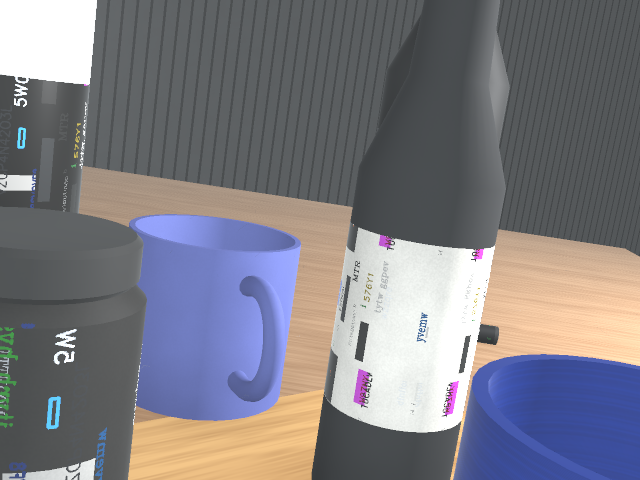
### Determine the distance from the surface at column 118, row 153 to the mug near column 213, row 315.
Estimated: 99.9 inches.

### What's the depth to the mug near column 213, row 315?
It's 14.1 inches away.

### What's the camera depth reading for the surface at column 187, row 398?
14.4 inches from the camera.

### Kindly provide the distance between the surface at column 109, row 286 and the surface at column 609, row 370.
The distance is about 5.2 inches.

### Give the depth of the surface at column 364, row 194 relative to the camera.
11.6 inches.

